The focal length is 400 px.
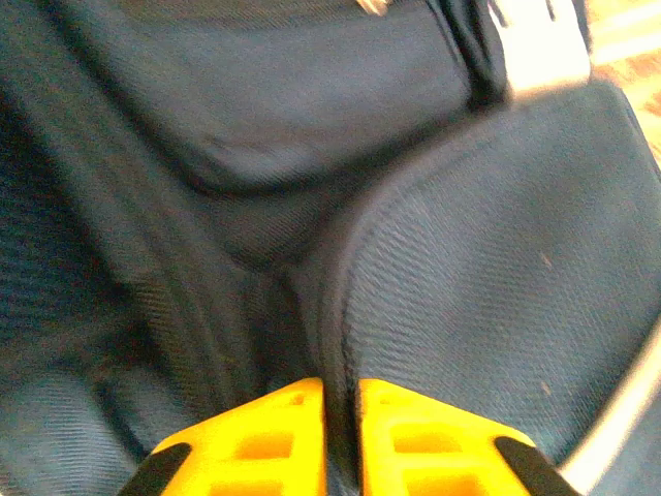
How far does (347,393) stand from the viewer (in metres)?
0.09

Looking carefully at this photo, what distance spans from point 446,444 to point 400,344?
1.65 inches

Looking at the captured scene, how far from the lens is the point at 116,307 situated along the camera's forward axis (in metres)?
0.10

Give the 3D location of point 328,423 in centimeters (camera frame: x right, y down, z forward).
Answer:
(-0.1, 3.6, 8.3)

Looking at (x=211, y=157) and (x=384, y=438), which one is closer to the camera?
(x=384, y=438)

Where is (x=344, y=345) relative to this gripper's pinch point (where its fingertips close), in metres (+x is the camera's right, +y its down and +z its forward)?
(0.001, -0.012, 0.001)

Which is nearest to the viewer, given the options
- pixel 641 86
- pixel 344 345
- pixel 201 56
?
pixel 344 345

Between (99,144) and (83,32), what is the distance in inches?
1.10

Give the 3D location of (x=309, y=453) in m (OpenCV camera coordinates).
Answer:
(-0.004, 0.031, 0.061)

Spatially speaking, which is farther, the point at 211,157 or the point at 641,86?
the point at 641,86

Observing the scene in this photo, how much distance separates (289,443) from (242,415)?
0.039ft

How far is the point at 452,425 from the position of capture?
0.07m

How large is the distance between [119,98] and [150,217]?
0.106 ft

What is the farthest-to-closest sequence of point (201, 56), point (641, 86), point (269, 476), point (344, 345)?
point (641, 86) > point (201, 56) > point (344, 345) > point (269, 476)

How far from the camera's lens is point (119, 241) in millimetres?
99

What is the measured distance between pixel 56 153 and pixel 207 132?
3.6 centimetres

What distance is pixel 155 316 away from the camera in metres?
0.10

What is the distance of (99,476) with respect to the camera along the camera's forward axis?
10.0 centimetres

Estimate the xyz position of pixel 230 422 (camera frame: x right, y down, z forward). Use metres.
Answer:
(-0.018, 0.031, 0.071)

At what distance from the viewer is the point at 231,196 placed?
118 mm

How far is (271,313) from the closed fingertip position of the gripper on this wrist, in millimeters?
33

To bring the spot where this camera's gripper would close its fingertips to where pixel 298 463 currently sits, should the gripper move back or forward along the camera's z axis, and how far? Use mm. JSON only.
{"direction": "back", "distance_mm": 36}

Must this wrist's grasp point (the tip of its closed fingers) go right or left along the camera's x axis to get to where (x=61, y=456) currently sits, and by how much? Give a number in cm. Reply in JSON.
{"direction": "left", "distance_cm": 6.8}

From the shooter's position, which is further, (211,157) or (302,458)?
(211,157)

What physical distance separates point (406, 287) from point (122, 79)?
94 mm

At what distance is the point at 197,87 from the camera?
11.4 cm

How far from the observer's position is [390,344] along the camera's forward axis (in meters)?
0.11
